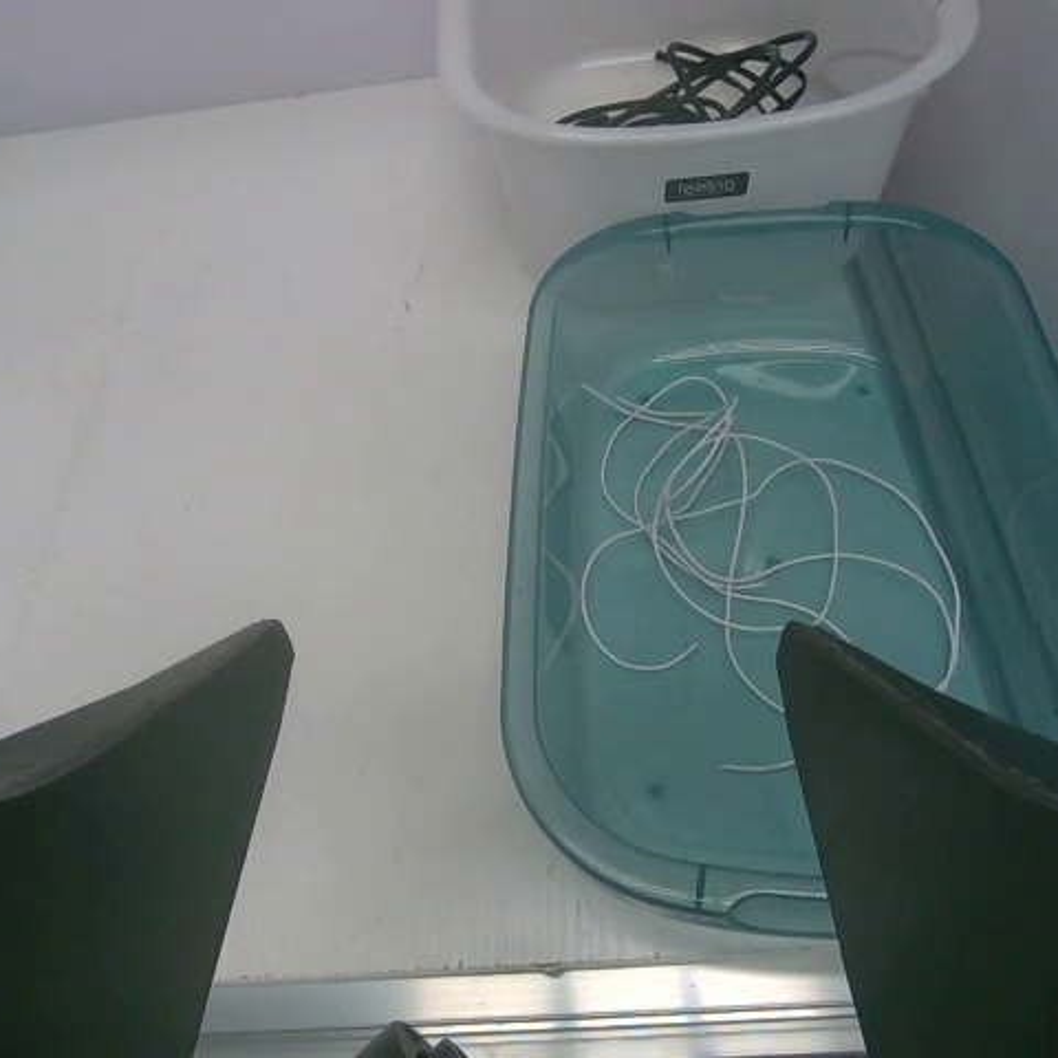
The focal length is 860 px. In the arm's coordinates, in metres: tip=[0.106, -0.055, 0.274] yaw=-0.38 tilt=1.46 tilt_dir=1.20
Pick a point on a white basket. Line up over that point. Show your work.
White basket: at (796, 166)
Where the gripper would land: (591, 857)
Error right in the picture ≈ 0.123 m
Error up in the picture ≈ 0.345 m
Picture right, in the arm's axes = (cos(yaw), sin(yaw)) = (cos(-0.38), sin(-0.38)) = (0.929, -0.371)
Picture up, in the arm's axes = (-sin(yaw), cos(yaw)) = (0.371, 0.929)
Move = error right × picture right + error up × picture up = 0.123 × (0.929, -0.371) + 0.345 × (0.371, 0.929) = (0.242, 0.275) m
Goal = tip + move = (0.106, -0.055) + (0.242, 0.275) = (0.348, 0.220) m
Length of the move = √(0.242² + 0.275²) = 0.366 m
Already lined up (within 0.02 m)? 0.366 ≥ 0.02, so no
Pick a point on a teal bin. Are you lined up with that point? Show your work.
Teal bin: at (662, 748)
Where the gripper would land: (591, 857)
Error right in the picture ≈ 0.031 m
Error up in the picture ≈ 0.067 m
Picture right, in the arm's axes = (cos(yaw), sin(yaw)) = (cos(-0.38), sin(-0.38)) = (0.929, -0.371)
Picture up, in the arm's axes = (-sin(yaw), cos(yaw)) = (0.371, 0.929)
Move = error right × picture right + error up × picture up = 0.031 × (0.929, -0.371) + 0.067 × (0.371, 0.929) = (0.054, 0.051) m
Goal = tip + move = (0.106, -0.055) + (0.054, 0.051) = (0.160, -0.004) m
Length of the move = √(0.054² + 0.051²) = 0.074 m
Lined up (within 0.02 m)? 0.074 ≥ 0.02, so no
